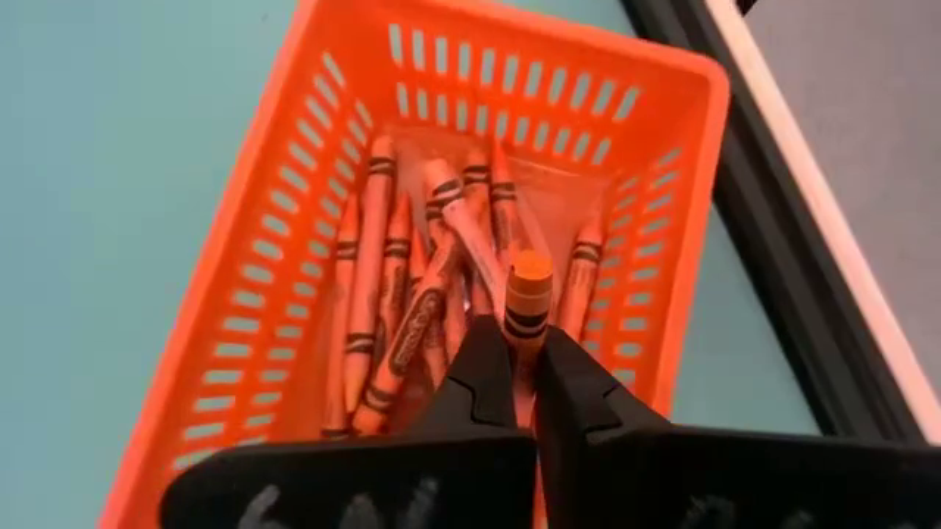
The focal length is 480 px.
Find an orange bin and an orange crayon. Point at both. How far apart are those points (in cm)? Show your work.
Orange bin: at (599, 102), depth: about 14.5 cm
Orange crayon: at (380, 181), depth: about 15.8 cm
Gap across the image: about 7.3 cm
Depth gap = 15.8 - 14.5 = 1.3 cm
Straight-line distance = sqrt(gap across the image^2 + depth gap^2) = sqrt(7.3^2 + 1.3^2) = 7.4 cm
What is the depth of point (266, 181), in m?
0.12
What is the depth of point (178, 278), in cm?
16.7
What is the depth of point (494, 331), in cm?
9.7
